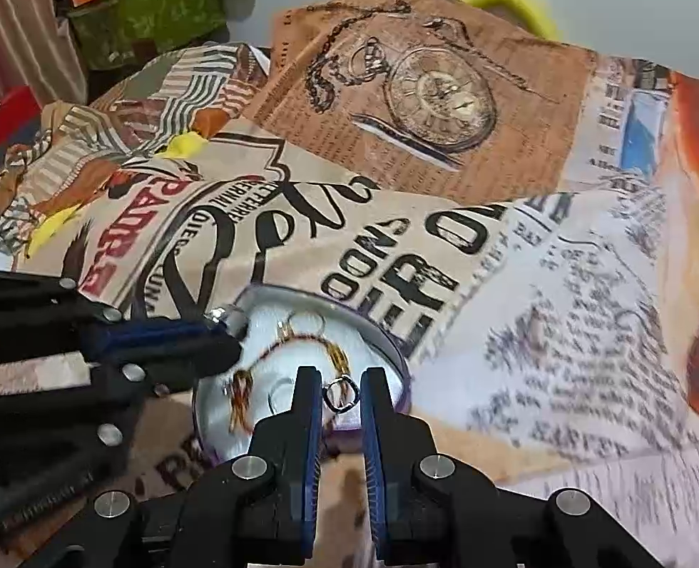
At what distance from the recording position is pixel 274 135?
46.0 cm

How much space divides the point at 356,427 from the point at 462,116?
38.0cm

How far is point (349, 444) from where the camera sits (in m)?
0.195

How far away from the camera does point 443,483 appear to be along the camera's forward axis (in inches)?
2.93

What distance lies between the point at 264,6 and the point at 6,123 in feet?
3.307

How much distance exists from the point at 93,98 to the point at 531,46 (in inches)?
65.81

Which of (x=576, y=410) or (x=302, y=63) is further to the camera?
(x=302, y=63)

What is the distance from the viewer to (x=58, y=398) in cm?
11.0

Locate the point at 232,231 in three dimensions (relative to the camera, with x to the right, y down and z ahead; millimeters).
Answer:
(-79, -35, 288)

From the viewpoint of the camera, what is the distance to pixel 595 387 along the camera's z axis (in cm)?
19.2

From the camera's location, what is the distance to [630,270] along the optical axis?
25.1 cm

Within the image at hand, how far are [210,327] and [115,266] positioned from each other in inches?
5.57

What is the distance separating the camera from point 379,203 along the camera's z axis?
14.04 inches

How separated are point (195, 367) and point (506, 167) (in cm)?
38.6

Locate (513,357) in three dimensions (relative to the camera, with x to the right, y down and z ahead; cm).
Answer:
(8.7, 3.9, 22.0)

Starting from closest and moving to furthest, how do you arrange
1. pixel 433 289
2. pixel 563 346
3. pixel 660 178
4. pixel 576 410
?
pixel 576 410 < pixel 563 346 < pixel 433 289 < pixel 660 178

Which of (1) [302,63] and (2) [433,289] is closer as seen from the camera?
(2) [433,289]

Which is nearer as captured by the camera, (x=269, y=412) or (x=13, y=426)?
(x=13, y=426)

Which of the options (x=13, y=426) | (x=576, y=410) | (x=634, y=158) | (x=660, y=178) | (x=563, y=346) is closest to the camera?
(x=13, y=426)

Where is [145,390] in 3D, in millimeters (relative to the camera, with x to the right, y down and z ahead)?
(-67, 36, 132)

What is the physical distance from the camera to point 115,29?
115.6 cm

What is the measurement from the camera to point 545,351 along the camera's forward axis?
0.717 ft

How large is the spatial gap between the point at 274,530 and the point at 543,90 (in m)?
0.571
